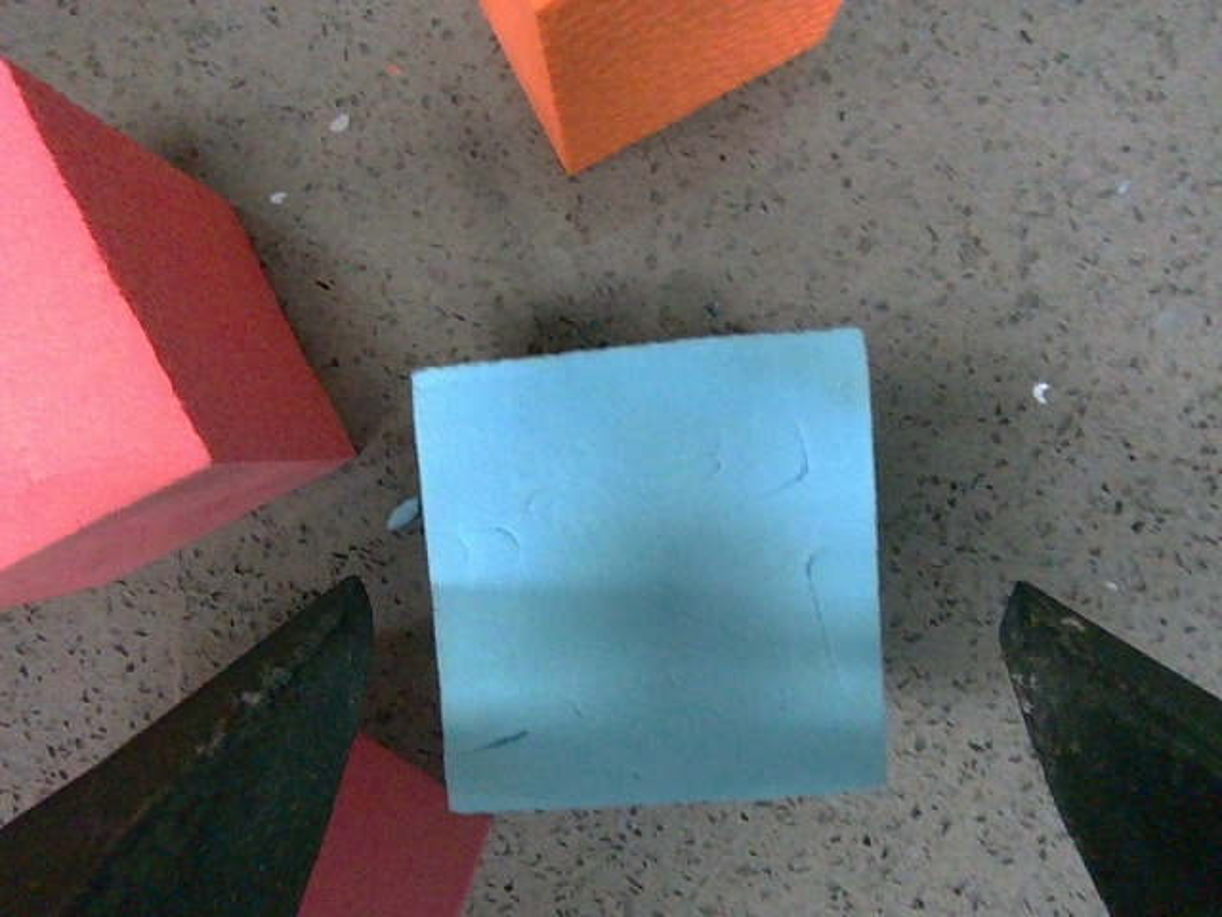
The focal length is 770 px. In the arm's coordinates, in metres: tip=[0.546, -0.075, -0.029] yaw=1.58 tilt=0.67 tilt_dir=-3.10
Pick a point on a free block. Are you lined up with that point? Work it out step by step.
Free block: at (652, 539)
Where the gripper would land, going straight down: (676, 630)
Error right in the picture: about -0.004 m
Error up in the picture: about 0.012 m
Picture right, in the arm's axes = (cos(yaw), sin(yaw)) = (cos(1.58), sin(1.58)) = (-0.009, 1.000)
Picture up, in the arm's axes = (-sin(yaw), cos(yaw)) = (-1.000, -0.009)
Move = error right * picture right + error up * picture up = -0.004 * (-0.009, 1.000) + 0.012 * (-1.000, -0.009) = (-0.012, -0.004) m
Target = tip + move = (0.546, -0.075) + (-0.012, -0.004) = (0.534, -0.079) m
Length of the move = sqrt((-0.012)^2 + (-0.004)^2) = 0.013 m
Lined up (within 0.02 m)? 0.013 < 0.02, so yes
